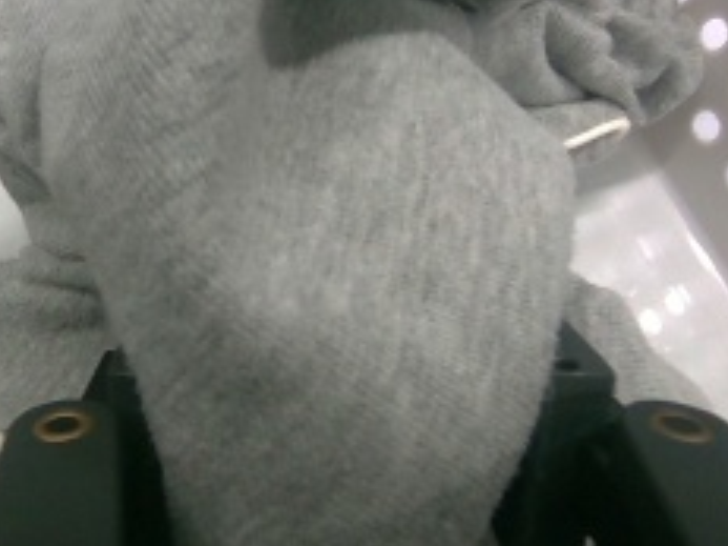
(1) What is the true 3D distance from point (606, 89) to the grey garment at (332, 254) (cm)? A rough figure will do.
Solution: 11 centimetres
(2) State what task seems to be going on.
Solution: A gripper seems to be grasping or handling a piece of grey clothing.
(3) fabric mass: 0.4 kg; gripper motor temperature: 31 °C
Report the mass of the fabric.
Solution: 0.4 kg
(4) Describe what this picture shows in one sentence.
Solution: A close-up of crumpled grey knit fabric between two dark gripper fingers, with a shiny pale surface partly visible behind it.
